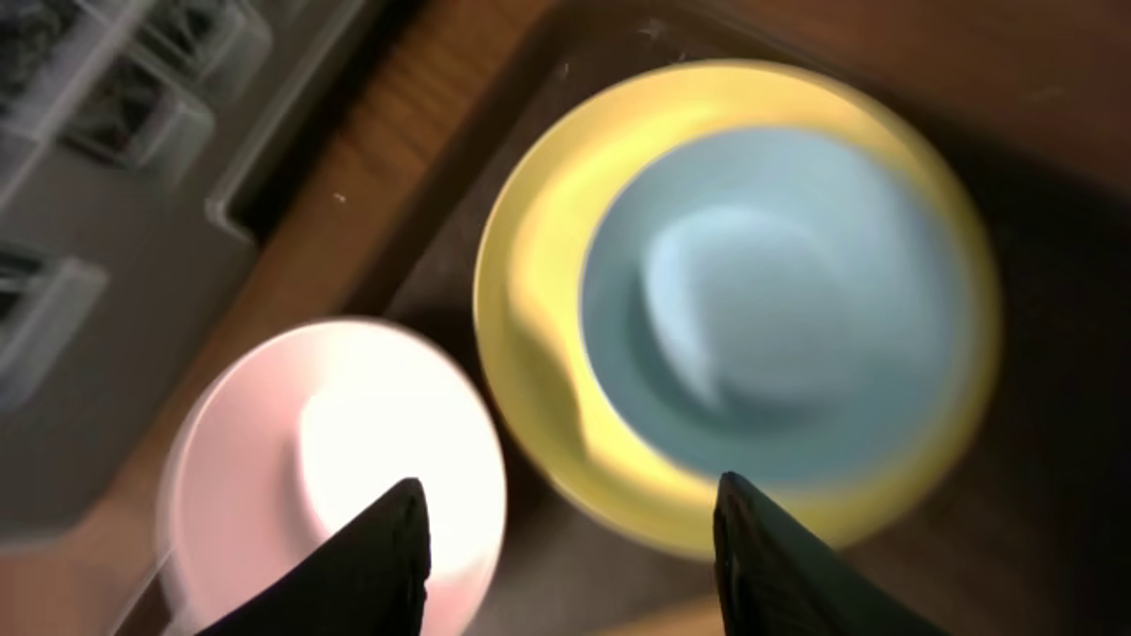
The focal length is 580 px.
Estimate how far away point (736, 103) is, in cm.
24.2
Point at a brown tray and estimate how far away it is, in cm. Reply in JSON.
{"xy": [999, 562], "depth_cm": 21.0}
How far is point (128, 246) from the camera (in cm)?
21.5
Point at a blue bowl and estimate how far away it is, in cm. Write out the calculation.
Pixel: (780, 308)
Edges: (582, 306), (974, 306)
Size in pixels = 974 - 582 = 392 px
Real size: about 14.6 cm
Depth = focal length * real size / size in pixels = 580 * 14.6 / 392 = 21.6 cm
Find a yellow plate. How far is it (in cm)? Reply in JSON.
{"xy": [690, 99], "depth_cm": 24.4}
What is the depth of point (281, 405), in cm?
22.7
